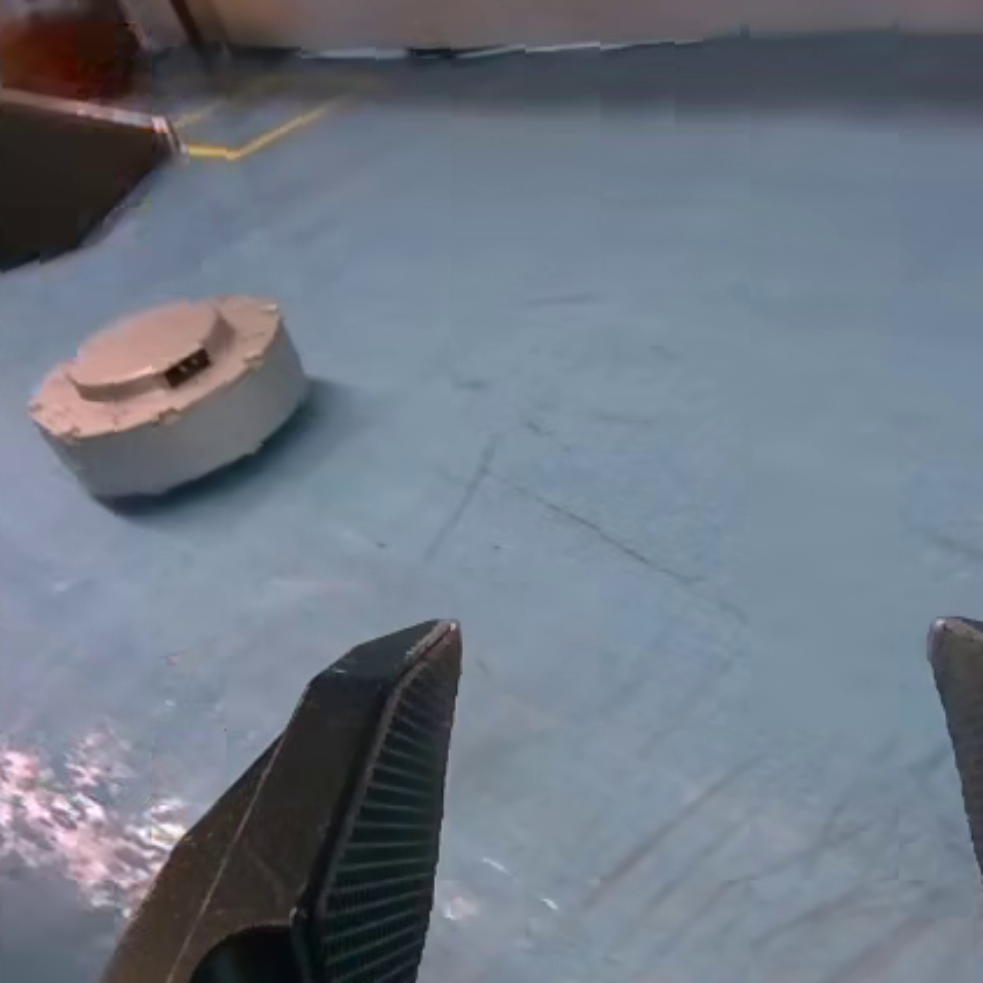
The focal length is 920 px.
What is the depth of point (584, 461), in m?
0.30
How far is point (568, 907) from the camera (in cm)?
19.3
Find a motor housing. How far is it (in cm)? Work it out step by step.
Pixel: (169, 395)
Endpoints: (51, 447), (290, 340)
Apparent span = √((290 - 51)² + (447 - 340)²) = 262 px
Real span ≈ 8.8 cm
Distance = focal length × real span / apparent span = 920 × 8.8 / 262 = 30.9 cm
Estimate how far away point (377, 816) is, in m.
0.07
